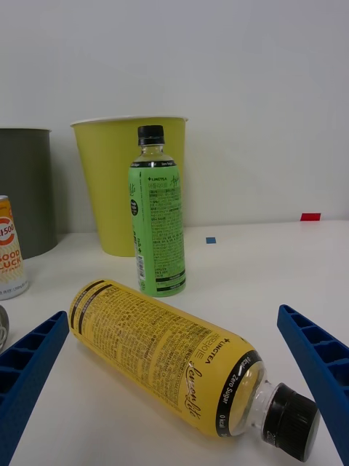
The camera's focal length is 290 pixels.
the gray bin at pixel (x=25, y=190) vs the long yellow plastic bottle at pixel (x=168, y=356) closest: long yellow plastic bottle
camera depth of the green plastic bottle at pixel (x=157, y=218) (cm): 33.2
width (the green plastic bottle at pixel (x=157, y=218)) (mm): 60
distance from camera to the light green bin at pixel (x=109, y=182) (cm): 46.4
